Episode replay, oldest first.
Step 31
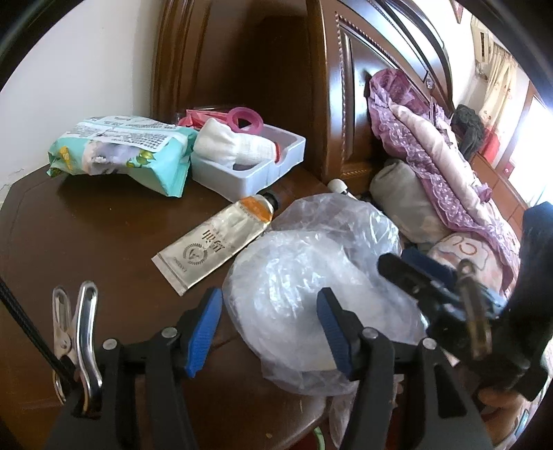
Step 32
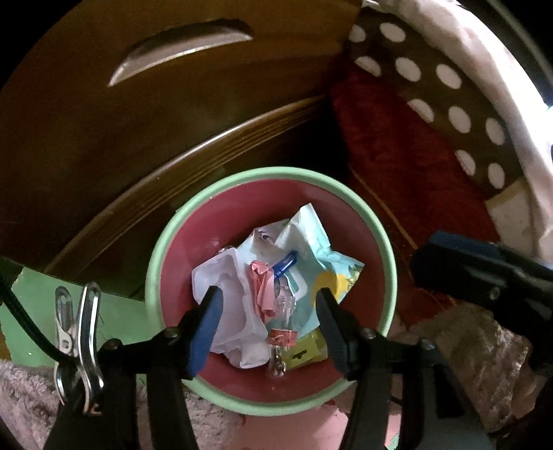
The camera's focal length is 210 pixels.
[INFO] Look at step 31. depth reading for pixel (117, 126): 16.2 cm
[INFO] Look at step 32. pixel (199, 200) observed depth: 20.1 cm
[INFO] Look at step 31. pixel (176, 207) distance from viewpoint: 17.5 cm
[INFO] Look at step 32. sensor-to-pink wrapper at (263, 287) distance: 23.4 cm
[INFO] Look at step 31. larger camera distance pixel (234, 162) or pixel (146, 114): pixel (146, 114)
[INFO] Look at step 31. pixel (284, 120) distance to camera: 27.9 cm
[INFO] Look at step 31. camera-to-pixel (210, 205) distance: 18.4 cm
